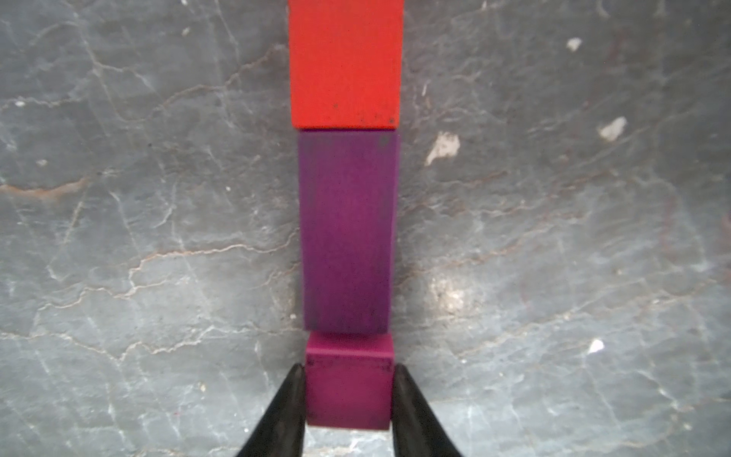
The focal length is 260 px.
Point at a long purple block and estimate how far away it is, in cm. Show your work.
Position in the image: (348, 162)
Edges: (348, 131), (348, 333)
Size in pixels = 333 - 131 = 202 px
Actual size ≈ 5.7 cm
Depth = focal length × actual size / size in pixels = 260 × 5.7 / 202 = 7.3 cm
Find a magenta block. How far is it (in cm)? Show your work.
Position in the image: (348, 362)
Edges: (305, 379), (392, 382)
Size in pixels = √((392 - 305)² + (382 - 379)²) = 87 px
Actual size ≈ 2.8 cm
Depth = focal length × actual size / size in pixels = 260 × 2.8 / 87 = 8.4 cm
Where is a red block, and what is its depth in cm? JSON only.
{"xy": [346, 35], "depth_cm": 6.5}
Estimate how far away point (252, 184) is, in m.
0.090
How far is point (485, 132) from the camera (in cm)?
8.2
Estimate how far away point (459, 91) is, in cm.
8.0
